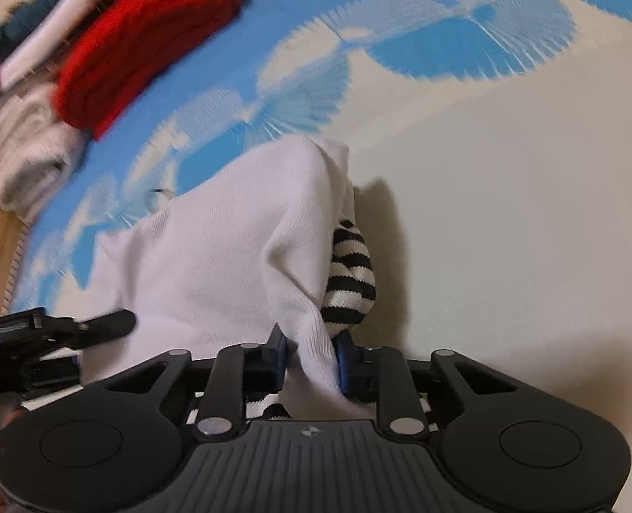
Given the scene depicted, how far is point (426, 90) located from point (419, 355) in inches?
9.12

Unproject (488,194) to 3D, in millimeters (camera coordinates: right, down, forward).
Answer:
(120, -43, 201)

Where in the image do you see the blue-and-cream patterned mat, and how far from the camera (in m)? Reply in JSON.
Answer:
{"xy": [511, 224], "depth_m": 0.186}

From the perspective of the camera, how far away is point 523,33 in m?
0.229

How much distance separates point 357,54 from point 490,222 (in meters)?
0.268

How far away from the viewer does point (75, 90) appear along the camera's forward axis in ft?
1.981

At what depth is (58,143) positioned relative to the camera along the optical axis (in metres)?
0.704

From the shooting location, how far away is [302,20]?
44.5cm

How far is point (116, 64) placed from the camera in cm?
60.1

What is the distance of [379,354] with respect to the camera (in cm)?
9.6

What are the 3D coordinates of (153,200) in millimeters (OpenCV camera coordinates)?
(-238, -82, 430)

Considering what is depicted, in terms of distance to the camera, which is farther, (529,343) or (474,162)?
(474,162)

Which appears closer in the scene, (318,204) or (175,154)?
(318,204)

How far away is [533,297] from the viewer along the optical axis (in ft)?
0.537

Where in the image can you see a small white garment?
(236, 242)

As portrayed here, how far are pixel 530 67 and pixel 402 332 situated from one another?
26.6cm

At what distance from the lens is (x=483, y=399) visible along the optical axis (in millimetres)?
61

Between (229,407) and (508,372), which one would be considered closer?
(229,407)

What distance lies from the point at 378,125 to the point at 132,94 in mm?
780
